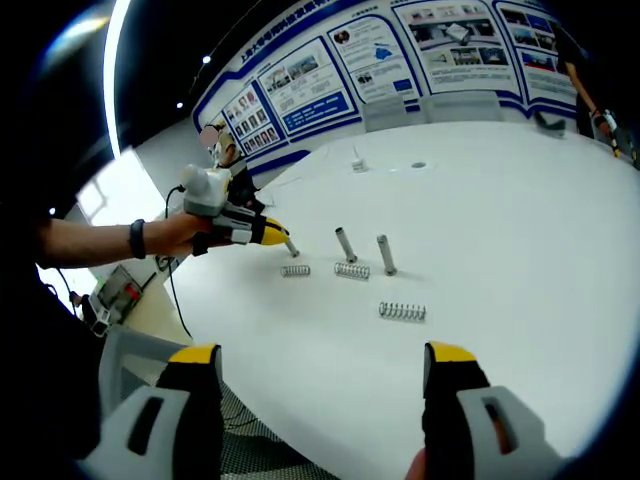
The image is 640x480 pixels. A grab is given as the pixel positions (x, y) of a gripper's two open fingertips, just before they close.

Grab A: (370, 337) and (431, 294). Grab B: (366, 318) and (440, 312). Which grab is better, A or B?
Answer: B

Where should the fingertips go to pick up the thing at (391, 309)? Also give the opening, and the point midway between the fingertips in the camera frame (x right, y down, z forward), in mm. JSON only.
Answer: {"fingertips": [[374, 308], [433, 314]], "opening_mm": 69, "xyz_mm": [86, 69, 209]}

